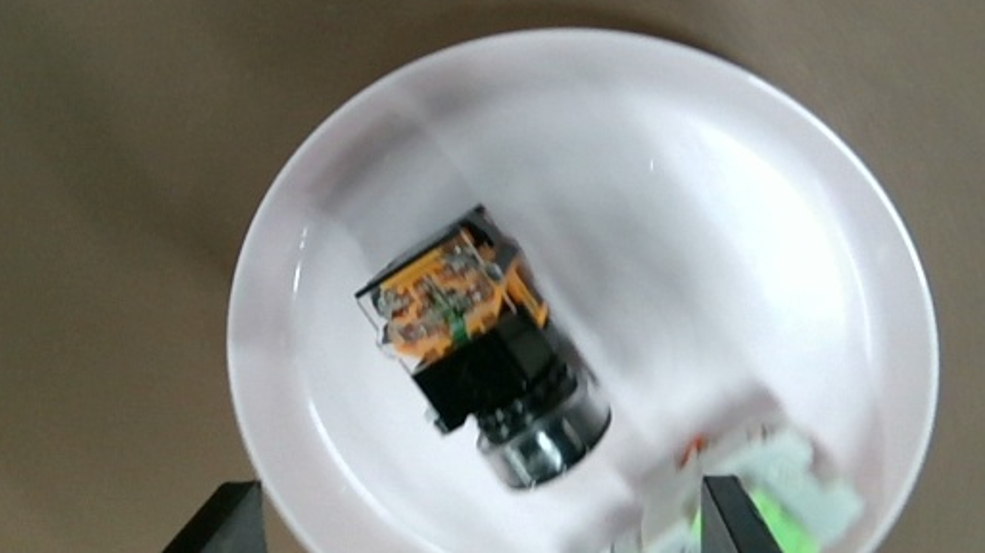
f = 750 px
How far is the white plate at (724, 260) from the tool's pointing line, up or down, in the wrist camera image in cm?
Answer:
Up by 4.6 cm
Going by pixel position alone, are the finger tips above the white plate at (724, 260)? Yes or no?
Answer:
No
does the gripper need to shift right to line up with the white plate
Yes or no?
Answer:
Yes
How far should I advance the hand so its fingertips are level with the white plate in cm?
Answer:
3.5 cm
